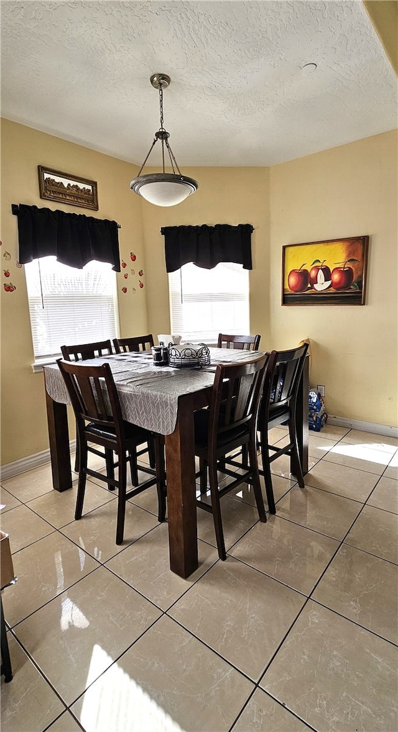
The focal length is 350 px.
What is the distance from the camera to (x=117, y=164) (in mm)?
3459

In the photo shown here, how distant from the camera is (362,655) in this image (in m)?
1.28

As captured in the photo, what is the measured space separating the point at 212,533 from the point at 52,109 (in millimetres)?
3084

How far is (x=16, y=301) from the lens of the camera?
9.09ft

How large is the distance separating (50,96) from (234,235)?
199cm

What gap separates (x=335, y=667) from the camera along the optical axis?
1.24 meters

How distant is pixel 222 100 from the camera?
8.30ft

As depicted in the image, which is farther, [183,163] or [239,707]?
[183,163]

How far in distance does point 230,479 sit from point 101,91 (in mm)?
2806

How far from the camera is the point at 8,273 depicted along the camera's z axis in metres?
2.70

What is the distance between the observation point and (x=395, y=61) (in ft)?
7.34

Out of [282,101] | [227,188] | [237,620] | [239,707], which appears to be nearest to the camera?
[239,707]

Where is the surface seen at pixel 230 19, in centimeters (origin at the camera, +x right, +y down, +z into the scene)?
(16, -179, 182)

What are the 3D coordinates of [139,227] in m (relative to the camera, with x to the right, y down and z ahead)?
(-0.63, -1.46, 3.71)

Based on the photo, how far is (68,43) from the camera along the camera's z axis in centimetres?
193

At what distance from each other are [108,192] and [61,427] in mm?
2319

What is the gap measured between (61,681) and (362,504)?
1.80 meters

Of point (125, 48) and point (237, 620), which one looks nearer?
point (237, 620)

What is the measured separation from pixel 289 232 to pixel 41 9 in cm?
264

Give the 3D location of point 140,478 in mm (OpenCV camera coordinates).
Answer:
(-435, 835, 2596)

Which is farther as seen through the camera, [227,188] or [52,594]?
[227,188]

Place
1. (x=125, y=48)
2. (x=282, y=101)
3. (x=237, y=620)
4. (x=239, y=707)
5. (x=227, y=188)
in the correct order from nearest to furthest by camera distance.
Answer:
(x=239, y=707) → (x=237, y=620) → (x=125, y=48) → (x=282, y=101) → (x=227, y=188)

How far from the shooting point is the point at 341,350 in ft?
11.6
